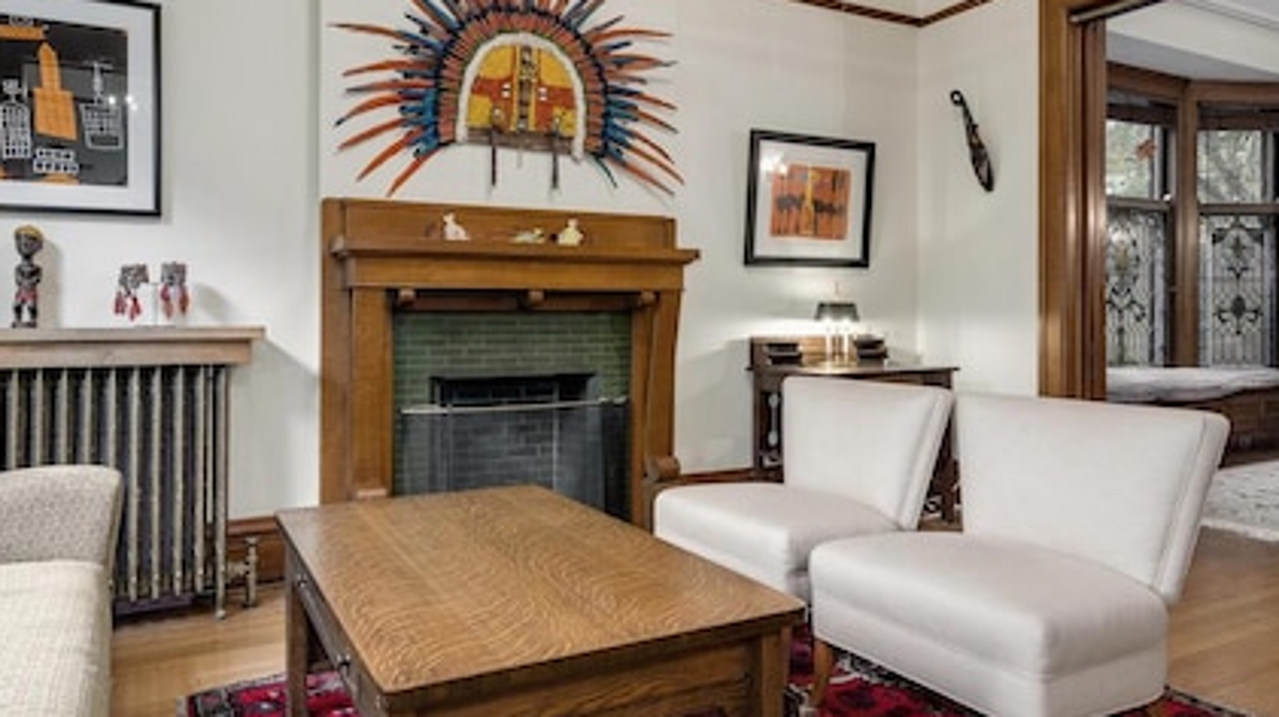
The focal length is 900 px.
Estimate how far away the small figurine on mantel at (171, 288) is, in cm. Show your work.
Edges: (174, 261), (173, 323)
Physical size ≈ 21.5 cm
Apparent size = sqrt((174 - 173)^2 + (323 - 261)^2) = 62 px
Distance = focal length * physical size / apparent size = 900 * 21.5 / 62 = 312.1 cm
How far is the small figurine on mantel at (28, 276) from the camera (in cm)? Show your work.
Edges: (29, 224), (27, 328)
Physical size ≈ 33.2 cm
Apparent size = sqrt((29 - 27)^2 + (328 - 224)^2) = 104 px
Distance = focal length * physical size / apparent size = 900 * 33.2 / 104 = 287.3 cm
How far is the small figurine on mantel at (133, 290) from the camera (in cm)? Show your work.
Edges: (137, 263), (129, 323)
Physical size ≈ 20.4 cm
Apparent size = sqrt((137 - 129)^2 + (323 - 263)^2) = 61 px
Distance = focal length * physical size / apparent size = 900 * 20.4 / 61 = 301.0 cm
